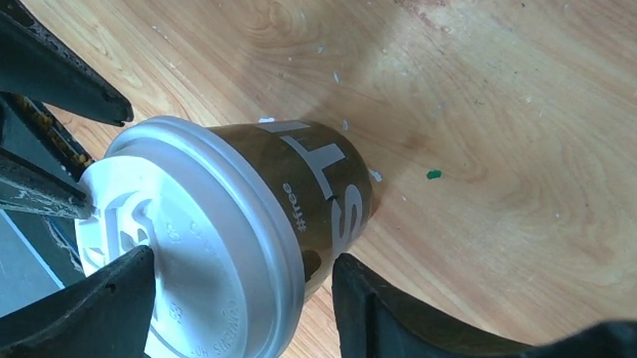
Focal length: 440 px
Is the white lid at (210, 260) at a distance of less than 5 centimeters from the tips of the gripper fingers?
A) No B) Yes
B
